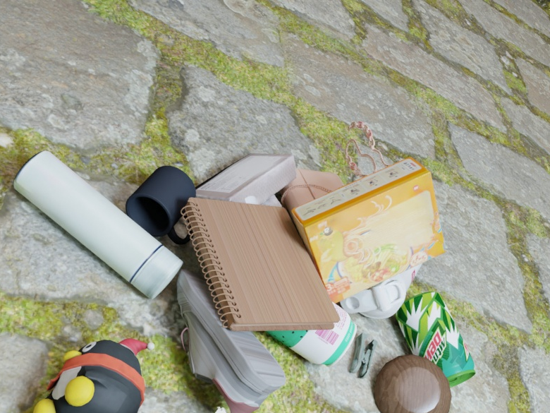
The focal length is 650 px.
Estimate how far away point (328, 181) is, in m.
0.989
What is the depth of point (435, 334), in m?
1.000
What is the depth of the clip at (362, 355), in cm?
98.4
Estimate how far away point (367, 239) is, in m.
0.907
